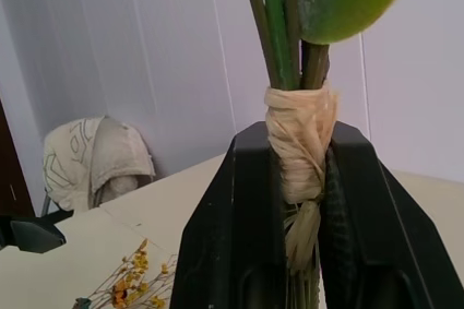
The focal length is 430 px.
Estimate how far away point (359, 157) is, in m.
0.073
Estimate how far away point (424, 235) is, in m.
0.063
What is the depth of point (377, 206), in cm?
6.5
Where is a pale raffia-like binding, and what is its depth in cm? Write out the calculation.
Location: (301, 117)
Opposite edges: (301, 91), (310, 259)
Size in the image = sqrt((310 - 301)^2 + (259 - 91)^2) = 168 px
Physical size: about 3.1 cm
Distance from the camera = focal length * physical size / size in the image = 430 * 3.1 / 168 = 7.9 cm
